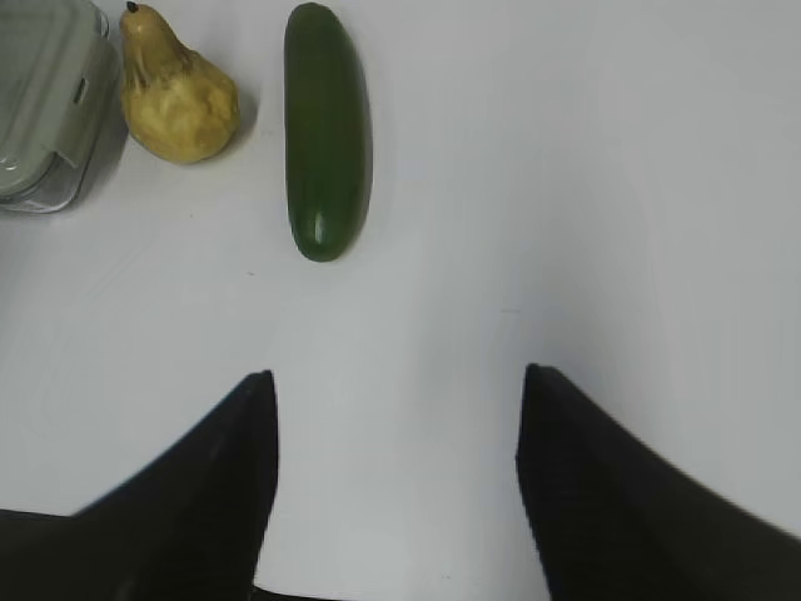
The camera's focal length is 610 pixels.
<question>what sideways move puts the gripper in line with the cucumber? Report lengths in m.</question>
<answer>Just about 0.035 metres left.</answer>
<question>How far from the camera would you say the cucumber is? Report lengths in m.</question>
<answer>The camera is 0.350 metres from the cucumber.</answer>
